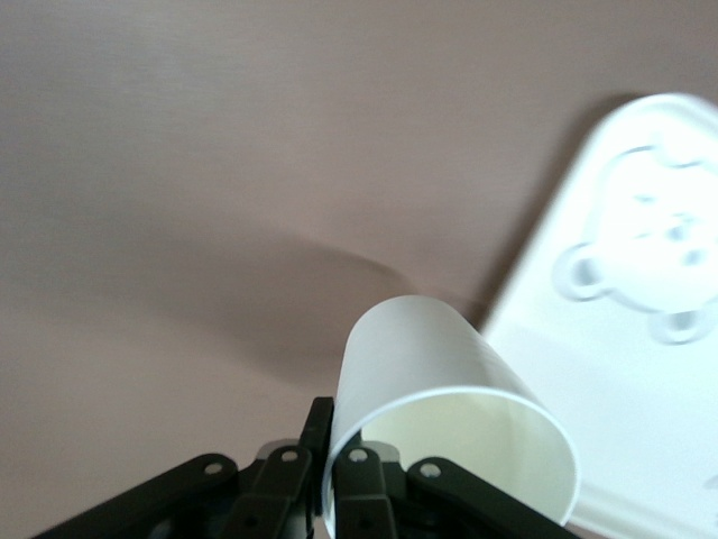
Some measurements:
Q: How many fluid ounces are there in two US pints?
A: 32 US fluid ounces
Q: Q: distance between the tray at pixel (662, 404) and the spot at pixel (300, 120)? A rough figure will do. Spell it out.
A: Two hundred fifty millimetres.
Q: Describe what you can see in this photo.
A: A black gripper is at the bottom of the view, at the rim of a plain white cup. A white tray-like object with a raised cartoon animal face lies on a smooth pinkish-brown surface. Soft shadows fall across the surface.
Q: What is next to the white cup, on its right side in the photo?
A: A white tray-like object with a raised cartoon animal face is to the right of the cup.
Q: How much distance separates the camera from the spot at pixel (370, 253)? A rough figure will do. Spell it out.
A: Two hundred twenty-three millimetres.
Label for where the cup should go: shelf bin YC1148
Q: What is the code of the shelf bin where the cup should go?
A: YC1148
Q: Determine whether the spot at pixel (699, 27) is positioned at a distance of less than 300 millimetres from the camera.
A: Yes.
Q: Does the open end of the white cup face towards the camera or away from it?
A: Towards the camera
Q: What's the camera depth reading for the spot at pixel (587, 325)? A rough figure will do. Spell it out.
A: Two hundred twenty-eight millimetres.
